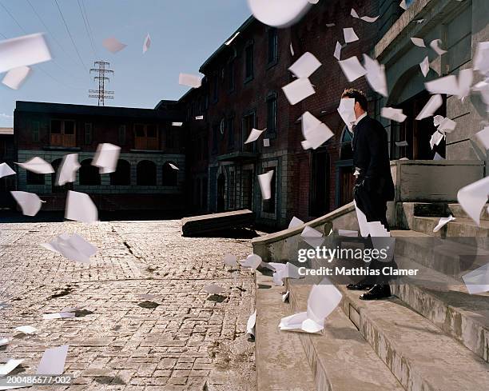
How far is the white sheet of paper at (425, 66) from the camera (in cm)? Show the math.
Opposite edges: (427, 55), (424, 77)
Physical span ≈ 37.5 cm
Span in the image = √((427 − 424)² + (77 − 55)²) = 22 px
Focal length ≈ 380 px
Distance = focal length × physical span / span in the image = 380 × 37.5 / 22 = 647.7 cm
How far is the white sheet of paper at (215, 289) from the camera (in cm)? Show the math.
Opposite edges: (204, 289), (224, 289)
Physical span ≈ 29.4 cm
Span in the image = 224 − 204 = 20 px
Distance = focal length × physical span / span in the image = 380 × 29.4 / 20 = 558.6 cm
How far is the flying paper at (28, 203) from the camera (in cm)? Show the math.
Opposite edges: (10, 191), (39, 210)
Physical span ≈ 39.3 cm
Span in the image = √((39 − 10)² + (210 − 191)²) = 35 px
Distance = focal length × physical span / span in the image = 380 × 39.3 / 35 = 426.7 cm
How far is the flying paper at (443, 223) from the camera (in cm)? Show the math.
Opposite edges: (432, 231), (454, 217)
Physical span ≈ 26.9 cm
Span in the image = √((454 − 432)² + (231 − 217)²) = 26 px
Distance = focal length × physical span / span in the image = 380 × 26.9 / 26 = 393.2 cm
